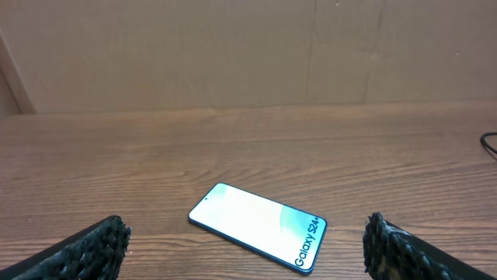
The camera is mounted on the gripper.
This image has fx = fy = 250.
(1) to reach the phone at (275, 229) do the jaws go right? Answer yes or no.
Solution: yes
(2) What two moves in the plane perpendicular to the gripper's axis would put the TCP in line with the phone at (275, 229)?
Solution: 30 millimetres to the right / 142 millimetres down
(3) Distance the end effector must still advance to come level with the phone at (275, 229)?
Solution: 139 millimetres
